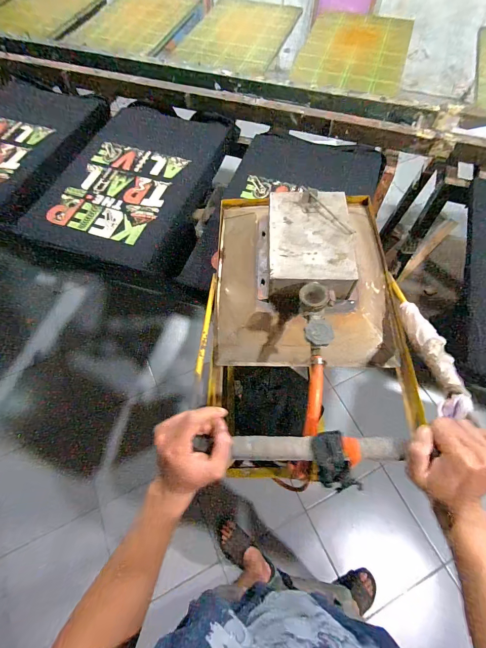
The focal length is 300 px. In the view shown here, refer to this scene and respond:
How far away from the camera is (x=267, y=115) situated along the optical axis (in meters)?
1.003

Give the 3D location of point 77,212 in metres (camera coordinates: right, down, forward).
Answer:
(-0.456, -0.306, 0.829)

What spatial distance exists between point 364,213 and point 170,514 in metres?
0.721

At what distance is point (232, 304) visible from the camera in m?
0.616

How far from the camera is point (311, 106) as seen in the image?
95.9cm

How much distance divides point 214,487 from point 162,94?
1.506 meters

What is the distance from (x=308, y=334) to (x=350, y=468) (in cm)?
17.6

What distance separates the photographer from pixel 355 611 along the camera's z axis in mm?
1138

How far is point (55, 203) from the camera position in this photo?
0.848 m

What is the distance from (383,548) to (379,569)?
7.4cm

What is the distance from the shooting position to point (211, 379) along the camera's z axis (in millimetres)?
574

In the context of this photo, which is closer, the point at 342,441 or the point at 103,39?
the point at 342,441

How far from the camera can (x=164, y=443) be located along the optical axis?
1.115 ft

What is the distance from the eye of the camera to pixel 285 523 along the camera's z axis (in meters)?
1.270

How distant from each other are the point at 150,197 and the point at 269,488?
1.215 meters

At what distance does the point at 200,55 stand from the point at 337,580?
2.081 metres

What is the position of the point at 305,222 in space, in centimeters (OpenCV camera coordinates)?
(11.5, -18.8, 55.7)

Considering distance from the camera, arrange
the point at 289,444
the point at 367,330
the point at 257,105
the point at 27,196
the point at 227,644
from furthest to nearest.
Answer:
the point at 257,105
the point at 27,196
the point at 367,330
the point at 289,444
the point at 227,644

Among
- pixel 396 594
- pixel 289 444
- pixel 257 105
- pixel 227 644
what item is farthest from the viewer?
pixel 396 594

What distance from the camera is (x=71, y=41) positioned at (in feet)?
4.012

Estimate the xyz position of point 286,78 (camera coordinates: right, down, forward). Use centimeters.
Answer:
(15.1, -85.5, 104.9)

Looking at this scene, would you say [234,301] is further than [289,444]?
Yes

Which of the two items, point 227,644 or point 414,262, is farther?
point 414,262
